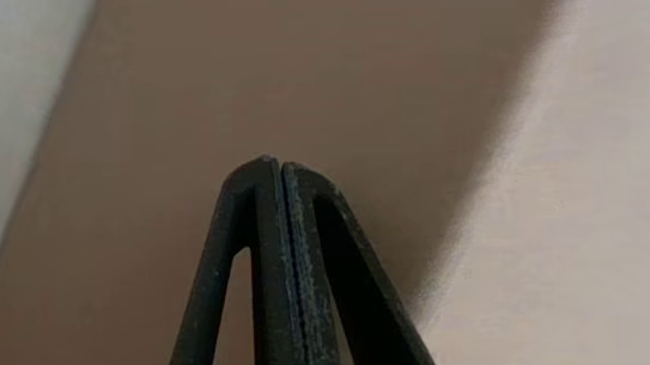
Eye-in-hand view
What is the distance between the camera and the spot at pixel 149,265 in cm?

18.6

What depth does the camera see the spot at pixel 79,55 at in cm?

23.5

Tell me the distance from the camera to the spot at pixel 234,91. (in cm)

18.3

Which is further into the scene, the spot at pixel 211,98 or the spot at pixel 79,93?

spot at pixel 79,93

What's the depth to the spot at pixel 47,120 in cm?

23.7

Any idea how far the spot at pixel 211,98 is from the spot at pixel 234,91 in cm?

0.9

